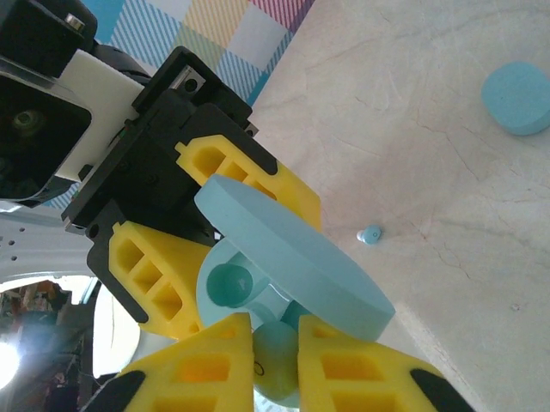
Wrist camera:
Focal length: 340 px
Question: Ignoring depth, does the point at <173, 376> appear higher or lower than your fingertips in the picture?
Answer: lower

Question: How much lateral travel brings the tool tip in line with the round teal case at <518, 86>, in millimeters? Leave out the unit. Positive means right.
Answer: +189

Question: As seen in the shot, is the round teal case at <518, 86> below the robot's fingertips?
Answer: no

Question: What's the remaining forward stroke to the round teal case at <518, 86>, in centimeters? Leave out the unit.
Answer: 20.6

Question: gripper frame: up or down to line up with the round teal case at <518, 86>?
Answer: up

